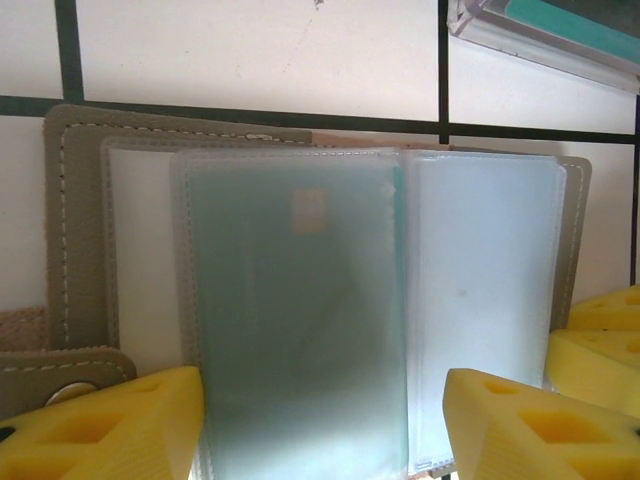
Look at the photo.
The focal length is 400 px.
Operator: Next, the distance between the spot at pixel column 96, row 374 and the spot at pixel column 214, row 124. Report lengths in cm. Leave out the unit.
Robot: 6.1
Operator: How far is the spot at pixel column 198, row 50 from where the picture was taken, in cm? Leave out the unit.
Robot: 9.3
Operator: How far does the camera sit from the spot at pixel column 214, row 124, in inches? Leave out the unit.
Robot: 3.8
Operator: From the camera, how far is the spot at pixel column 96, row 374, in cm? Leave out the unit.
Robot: 7.8
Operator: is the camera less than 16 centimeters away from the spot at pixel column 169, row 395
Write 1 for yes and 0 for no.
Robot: 1
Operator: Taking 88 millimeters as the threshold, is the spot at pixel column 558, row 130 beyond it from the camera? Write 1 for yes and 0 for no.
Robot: 1
